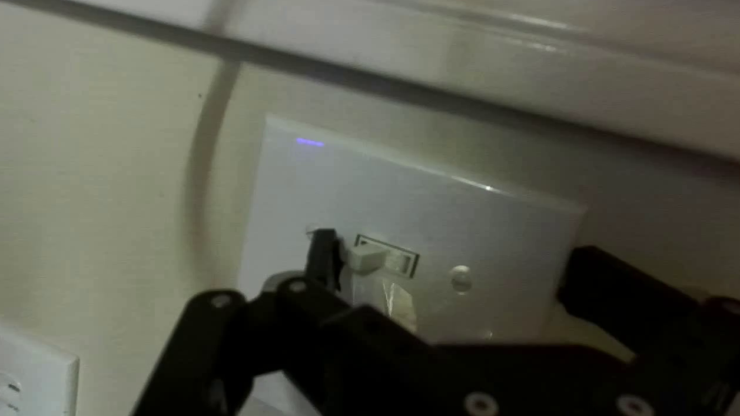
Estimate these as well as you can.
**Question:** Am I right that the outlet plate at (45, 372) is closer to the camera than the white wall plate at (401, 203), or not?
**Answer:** no

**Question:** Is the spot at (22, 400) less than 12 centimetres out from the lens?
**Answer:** no

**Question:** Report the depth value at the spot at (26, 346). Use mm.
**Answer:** 236

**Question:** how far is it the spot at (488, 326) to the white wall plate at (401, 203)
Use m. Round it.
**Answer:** 0.06

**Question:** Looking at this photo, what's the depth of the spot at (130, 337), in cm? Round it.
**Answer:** 22

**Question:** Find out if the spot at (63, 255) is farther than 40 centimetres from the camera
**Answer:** no

